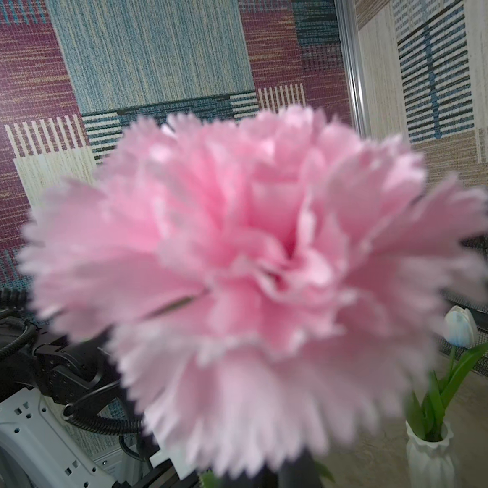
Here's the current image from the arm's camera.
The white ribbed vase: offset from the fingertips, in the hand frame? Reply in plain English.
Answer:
194 millimetres right, 275 millimetres down and 139 millimetres forward to reach the white ribbed vase.
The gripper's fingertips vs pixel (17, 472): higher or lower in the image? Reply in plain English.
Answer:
In the image, the gripper's fingertips appear higher than pixel (17, 472).
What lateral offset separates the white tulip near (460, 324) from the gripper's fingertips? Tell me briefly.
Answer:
Just about 219 millimetres right.
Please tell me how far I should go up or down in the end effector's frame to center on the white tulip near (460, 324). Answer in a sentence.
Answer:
In gripper coordinates, the vertical correction needed to align with the white tulip near (460, 324) is 131 millimetres down.
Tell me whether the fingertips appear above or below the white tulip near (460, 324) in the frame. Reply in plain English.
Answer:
In the frame, the fingertips are below the white tulip near (460, 324).
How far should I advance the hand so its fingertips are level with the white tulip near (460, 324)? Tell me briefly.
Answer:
The white tulip near (460, 324): 197 millimetres.
